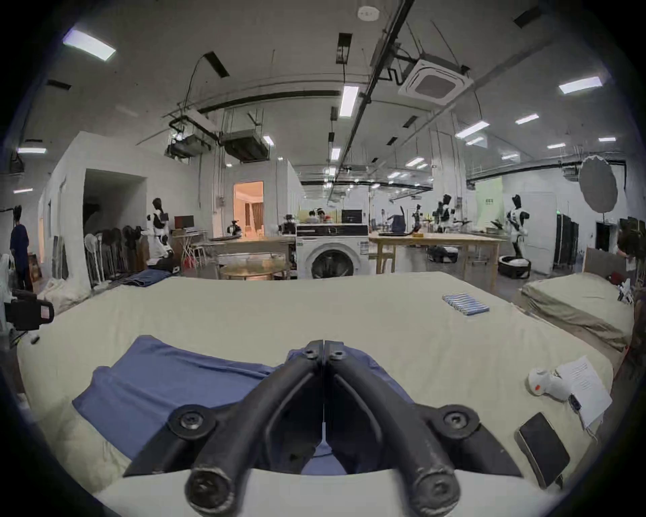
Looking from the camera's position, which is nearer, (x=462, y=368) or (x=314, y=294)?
(x=462, y=368)

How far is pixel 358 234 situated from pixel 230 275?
4.020 ft

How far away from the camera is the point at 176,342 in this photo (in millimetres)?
396

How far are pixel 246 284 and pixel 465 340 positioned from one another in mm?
926

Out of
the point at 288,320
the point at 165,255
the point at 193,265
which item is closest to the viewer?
the point at 288,320

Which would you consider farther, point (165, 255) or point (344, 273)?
point (165, 255)

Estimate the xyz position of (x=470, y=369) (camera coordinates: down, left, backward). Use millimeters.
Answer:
(242, -324, -290)

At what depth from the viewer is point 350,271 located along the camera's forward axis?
1.573 m

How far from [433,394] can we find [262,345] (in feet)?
1.334

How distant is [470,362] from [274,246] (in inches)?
61.93

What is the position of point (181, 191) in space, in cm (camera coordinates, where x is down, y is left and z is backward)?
(-202.2, 423.4, -448.1)

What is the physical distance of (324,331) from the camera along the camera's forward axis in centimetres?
51.0

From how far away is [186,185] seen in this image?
462.9cm

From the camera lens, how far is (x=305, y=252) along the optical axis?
59.10 inches

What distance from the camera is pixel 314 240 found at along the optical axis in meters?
1.481

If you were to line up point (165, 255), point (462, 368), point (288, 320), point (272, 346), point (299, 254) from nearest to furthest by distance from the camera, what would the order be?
point (462, 368) → point (272, 346) → point (288, 320) → point (299, 254) → point (165, 255)

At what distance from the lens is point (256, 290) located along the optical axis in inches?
32.35

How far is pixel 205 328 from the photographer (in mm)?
490

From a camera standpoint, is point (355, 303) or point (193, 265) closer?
point (355, 303)

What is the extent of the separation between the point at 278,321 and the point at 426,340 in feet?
1.417

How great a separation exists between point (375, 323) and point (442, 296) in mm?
369

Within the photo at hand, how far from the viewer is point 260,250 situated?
164.2cm

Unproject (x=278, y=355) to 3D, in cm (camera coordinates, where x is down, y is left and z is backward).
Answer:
(22.8, 10.6, -40.6)
